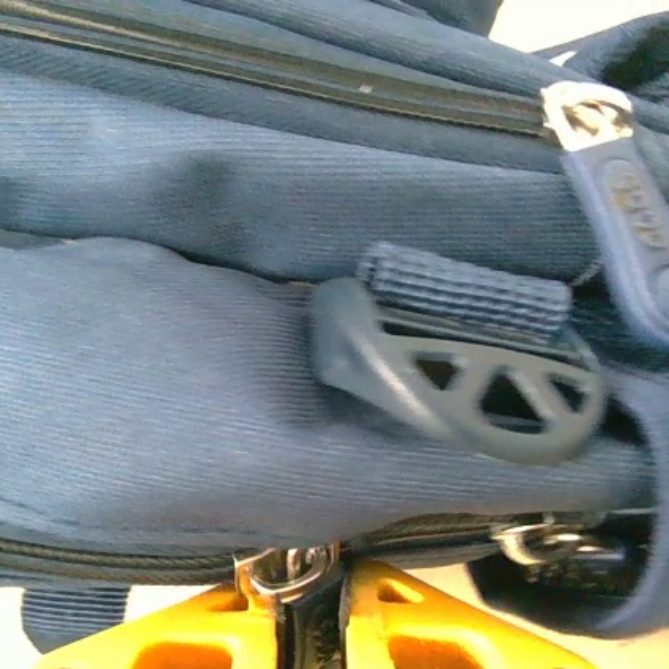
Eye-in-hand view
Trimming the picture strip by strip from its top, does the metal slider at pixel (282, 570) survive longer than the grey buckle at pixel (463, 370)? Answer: yes
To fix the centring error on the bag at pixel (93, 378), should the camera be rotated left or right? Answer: left
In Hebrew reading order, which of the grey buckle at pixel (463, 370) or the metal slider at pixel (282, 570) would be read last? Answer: the metal slider
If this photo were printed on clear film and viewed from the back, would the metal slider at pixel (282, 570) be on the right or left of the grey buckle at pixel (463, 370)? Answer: right
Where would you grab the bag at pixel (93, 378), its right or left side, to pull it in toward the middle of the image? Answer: right
